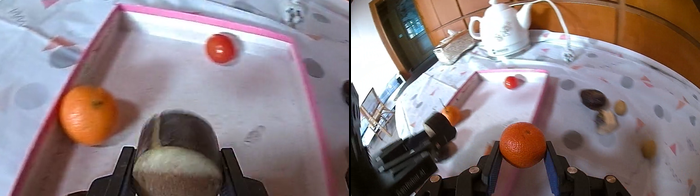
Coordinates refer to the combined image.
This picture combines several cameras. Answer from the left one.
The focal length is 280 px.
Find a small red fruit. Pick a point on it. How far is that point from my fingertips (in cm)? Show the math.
Where the fingertips would meet: at (175, 153), depth ≈ 13.1 cm
Small red fruit: at (220, 49), depth ≈ 25.3 cm
Ahead = object depth - fingertip depth = 25.3 - 13.1 = 12.2 cm
Right of the fingertips ≈ 4.2 cm
Down from the fingertips ≈ -6.4 cm
Distance = sqrt(ahead^2 + right^2 + down^2) = sqrt(12.2^2 + 4.2^2 + (-6.4)^2) = 14.4 cm
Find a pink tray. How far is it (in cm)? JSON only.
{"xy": [306, 95], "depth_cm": 21.6}
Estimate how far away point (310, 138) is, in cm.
19.7
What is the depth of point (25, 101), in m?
0.206
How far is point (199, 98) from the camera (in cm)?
23.0
